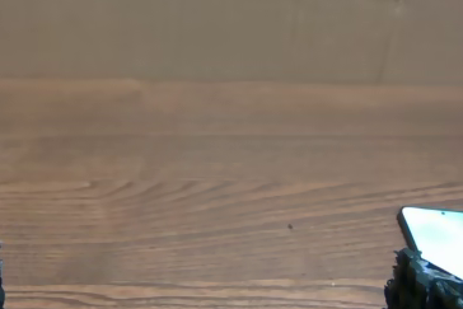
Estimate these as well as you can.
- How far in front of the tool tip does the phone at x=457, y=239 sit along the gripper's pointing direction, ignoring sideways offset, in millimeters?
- 188 millimeters
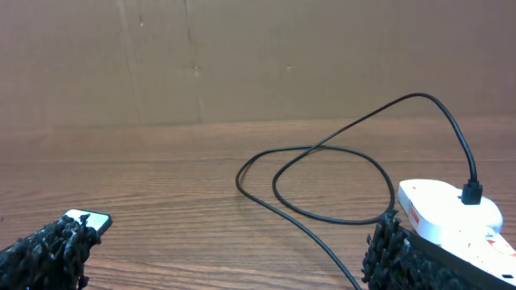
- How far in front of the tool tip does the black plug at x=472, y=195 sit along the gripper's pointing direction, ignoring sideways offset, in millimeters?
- 151 millimeters
